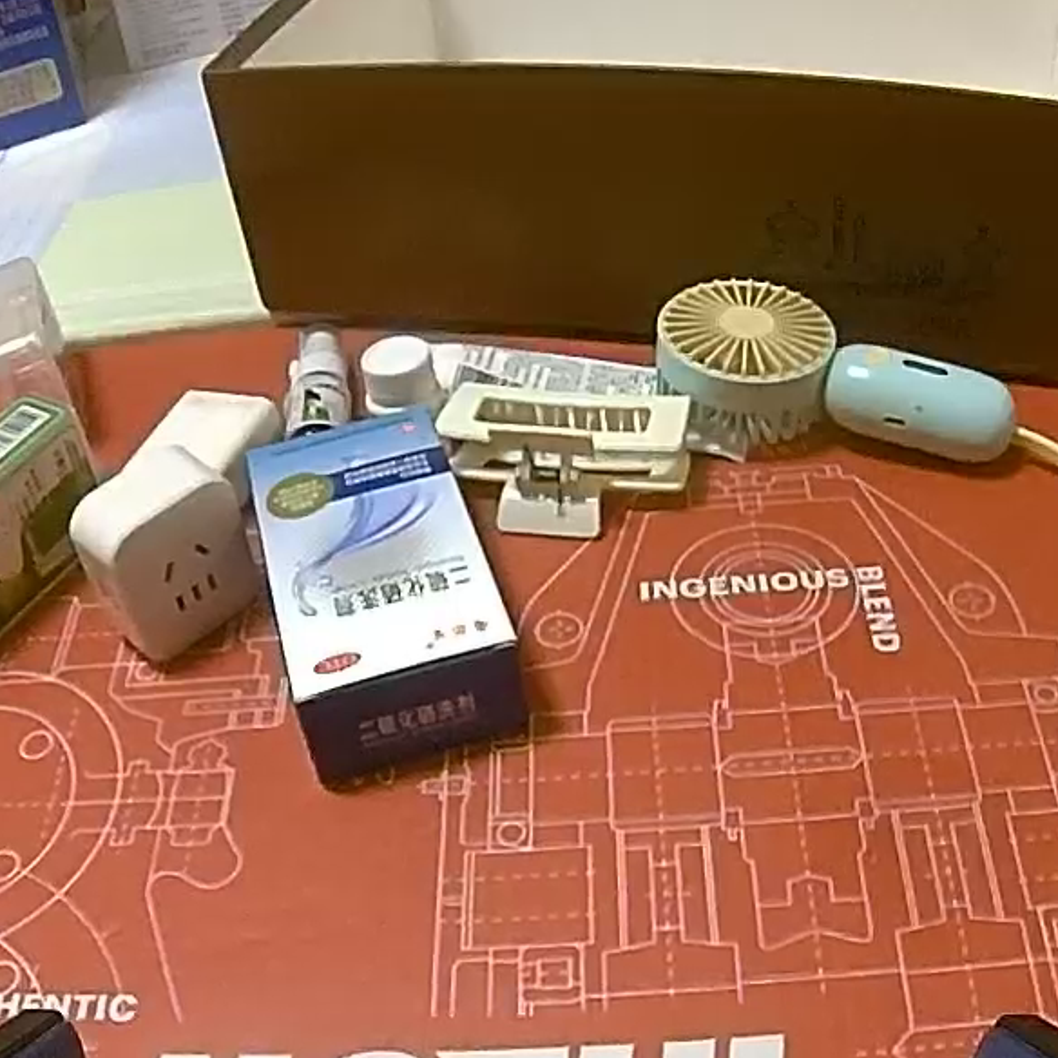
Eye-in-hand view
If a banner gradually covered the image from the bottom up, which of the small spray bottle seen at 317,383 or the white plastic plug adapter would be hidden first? The white plastic plug adapter.
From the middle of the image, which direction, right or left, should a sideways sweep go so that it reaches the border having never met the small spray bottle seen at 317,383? Right.
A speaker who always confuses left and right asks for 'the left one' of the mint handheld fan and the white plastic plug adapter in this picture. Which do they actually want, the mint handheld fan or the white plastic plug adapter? The mint handheld fan.
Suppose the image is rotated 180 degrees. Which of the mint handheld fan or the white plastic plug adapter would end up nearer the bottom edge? The mint handheld fan.
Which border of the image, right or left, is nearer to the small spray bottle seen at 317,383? Left.
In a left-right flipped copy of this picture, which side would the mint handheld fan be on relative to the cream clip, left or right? Left.
